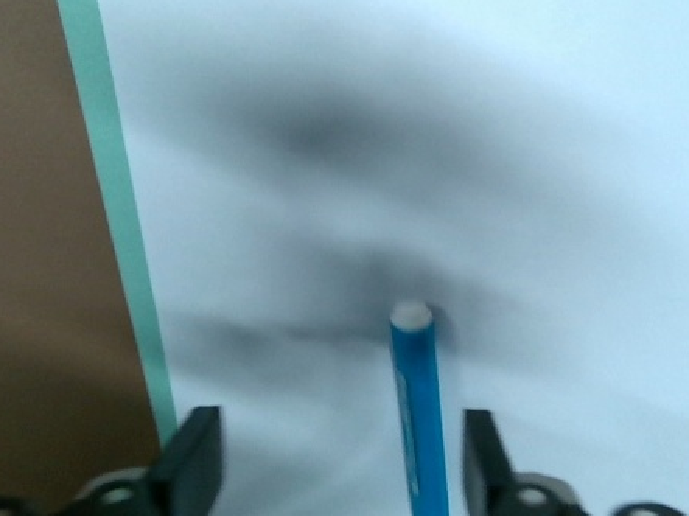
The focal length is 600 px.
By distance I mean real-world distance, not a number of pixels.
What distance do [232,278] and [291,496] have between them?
3.93 inches

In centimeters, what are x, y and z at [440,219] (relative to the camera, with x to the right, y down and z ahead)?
(3.5, -1.4, 21.6)

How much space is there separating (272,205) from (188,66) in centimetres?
5.5

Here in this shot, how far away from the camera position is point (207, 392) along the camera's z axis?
9.67 inches

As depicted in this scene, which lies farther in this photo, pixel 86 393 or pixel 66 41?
pixel 86 393

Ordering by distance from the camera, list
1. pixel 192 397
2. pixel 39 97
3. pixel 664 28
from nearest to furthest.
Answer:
pixel 664 28
pixel 39 97
pixel 192 397

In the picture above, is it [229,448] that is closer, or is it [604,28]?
[604,28]

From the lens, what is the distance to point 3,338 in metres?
0.243

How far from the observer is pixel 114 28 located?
200 mm

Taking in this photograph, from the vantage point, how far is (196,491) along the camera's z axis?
14.2 cm

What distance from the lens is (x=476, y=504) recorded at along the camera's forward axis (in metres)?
0.133

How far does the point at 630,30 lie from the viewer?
0.189m

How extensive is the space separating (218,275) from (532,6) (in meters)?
0.145

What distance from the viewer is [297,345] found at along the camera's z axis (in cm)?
23.6

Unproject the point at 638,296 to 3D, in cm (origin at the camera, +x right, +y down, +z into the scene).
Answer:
(11.1, 1.5, 22.2)

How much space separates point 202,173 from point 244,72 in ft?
0.127

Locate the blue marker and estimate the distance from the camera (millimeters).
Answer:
(419,443), 237 millimeters

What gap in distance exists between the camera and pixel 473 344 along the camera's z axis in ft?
0.761
